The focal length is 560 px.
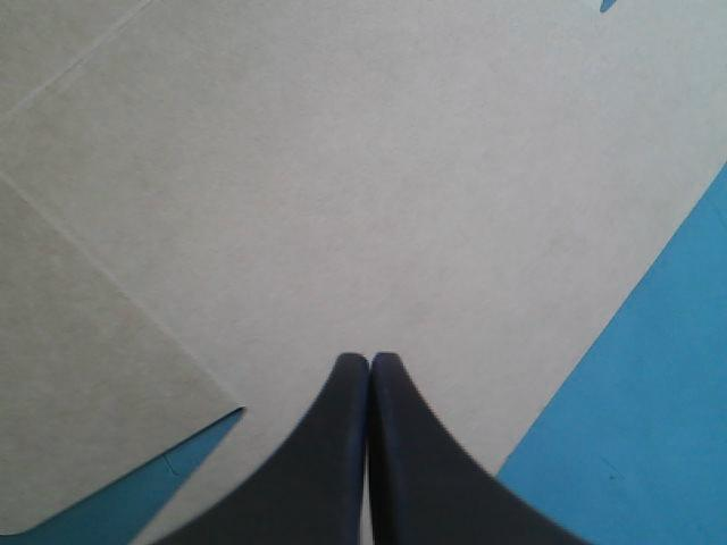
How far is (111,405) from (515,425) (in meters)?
0.17

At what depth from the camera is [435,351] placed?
260mm

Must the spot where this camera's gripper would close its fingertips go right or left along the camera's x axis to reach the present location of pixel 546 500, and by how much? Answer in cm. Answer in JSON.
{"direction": "right", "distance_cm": 7.7}

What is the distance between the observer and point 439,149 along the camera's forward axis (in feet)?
0.98

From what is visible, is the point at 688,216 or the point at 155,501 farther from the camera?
the point at 688,216

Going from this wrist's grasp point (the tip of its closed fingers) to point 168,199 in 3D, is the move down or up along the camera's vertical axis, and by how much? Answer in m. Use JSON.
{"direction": "up", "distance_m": 0.055}

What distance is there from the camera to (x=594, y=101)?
31.9 cm

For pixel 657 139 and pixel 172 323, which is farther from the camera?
pixel 657 139

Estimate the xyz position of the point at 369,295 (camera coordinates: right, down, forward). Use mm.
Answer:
(4, 24, 266)

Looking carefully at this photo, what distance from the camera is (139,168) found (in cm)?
27.7

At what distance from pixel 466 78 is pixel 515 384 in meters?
0.17

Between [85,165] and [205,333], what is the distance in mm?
104

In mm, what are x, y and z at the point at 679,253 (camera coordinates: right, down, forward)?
(163, 4, 291)

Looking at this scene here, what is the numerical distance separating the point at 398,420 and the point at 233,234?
19.5cm

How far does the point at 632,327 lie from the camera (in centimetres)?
27.4

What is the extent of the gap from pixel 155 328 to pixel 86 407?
4.1 centimetres

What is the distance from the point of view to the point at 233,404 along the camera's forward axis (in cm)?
24.2

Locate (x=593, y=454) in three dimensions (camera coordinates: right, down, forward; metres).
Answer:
(0.102, 0.092, 0.251)

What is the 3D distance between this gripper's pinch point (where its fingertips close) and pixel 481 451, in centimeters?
14.5

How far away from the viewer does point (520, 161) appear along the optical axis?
300 mm

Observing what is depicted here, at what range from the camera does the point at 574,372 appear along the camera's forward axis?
26.3 centimetres

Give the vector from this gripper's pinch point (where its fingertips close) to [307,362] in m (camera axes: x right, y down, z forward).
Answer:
(-0.026, 0.020, 0.129)

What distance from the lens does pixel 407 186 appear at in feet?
0.95

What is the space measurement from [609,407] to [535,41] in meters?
0.21

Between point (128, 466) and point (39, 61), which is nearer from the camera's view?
point (128, 466)
